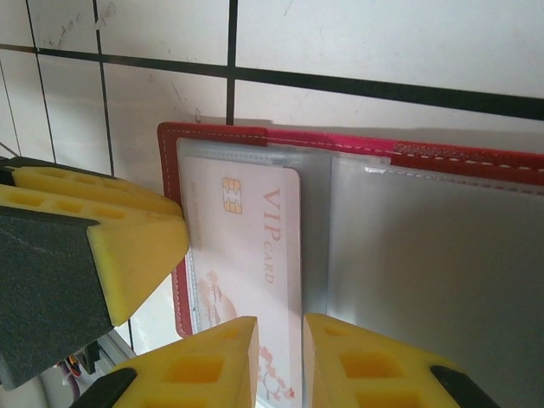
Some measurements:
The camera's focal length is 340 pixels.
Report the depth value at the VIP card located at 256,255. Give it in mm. 111 millimetres
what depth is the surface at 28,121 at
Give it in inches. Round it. 11 inches
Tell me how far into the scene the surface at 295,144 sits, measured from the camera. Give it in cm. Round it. 10 centimetres
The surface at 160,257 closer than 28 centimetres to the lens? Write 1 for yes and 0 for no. 1
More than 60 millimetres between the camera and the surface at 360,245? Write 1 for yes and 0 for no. 1
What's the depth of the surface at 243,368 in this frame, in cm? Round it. 6 centimetres
